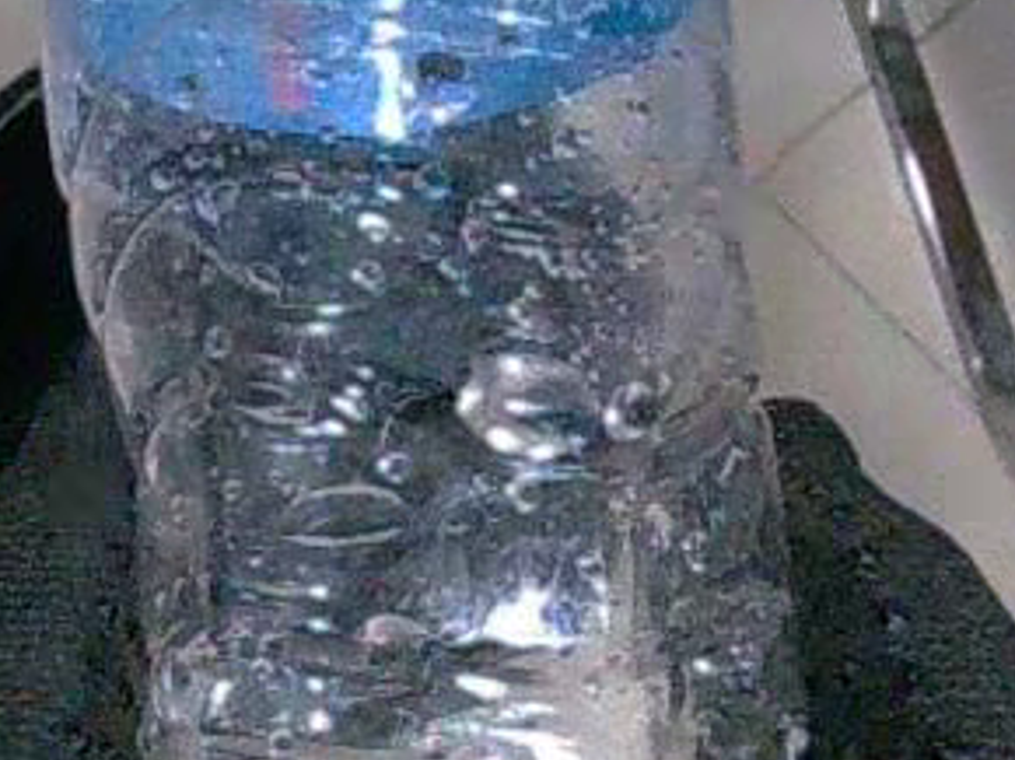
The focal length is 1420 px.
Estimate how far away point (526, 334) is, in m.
0.077
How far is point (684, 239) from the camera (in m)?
0.082
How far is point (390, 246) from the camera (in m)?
0.078
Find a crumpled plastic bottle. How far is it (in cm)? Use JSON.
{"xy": [404, 358], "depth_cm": 7.7}
